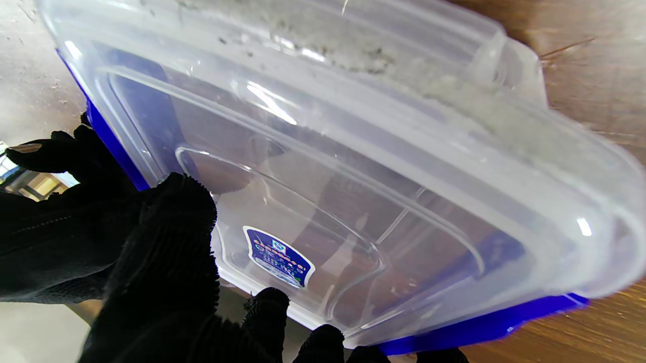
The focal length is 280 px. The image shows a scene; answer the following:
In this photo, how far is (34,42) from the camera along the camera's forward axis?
23.0 cm

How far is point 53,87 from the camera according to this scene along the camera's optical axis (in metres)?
0.28

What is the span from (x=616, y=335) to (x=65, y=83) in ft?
1.59

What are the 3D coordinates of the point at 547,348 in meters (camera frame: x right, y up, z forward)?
(0.186, -0.125, 0.218)

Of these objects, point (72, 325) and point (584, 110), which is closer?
point (584, 110)

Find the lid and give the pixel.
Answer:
(353, 167)

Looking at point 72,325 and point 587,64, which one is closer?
point 587,64

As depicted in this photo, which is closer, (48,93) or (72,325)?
(48,93)

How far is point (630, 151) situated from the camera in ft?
0.28

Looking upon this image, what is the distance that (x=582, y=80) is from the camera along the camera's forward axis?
83mm

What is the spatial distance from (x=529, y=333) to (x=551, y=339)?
0.01 m

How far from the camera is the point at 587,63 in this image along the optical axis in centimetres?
8.0

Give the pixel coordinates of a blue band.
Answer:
(485,328)

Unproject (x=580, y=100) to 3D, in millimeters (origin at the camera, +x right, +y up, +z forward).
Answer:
(85, 30, 87)

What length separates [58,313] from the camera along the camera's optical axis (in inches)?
21.90

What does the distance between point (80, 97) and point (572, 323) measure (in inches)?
17.88

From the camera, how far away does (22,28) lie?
0.734 ft

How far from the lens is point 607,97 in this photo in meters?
0.08

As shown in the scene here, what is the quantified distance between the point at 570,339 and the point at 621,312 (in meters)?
0.06
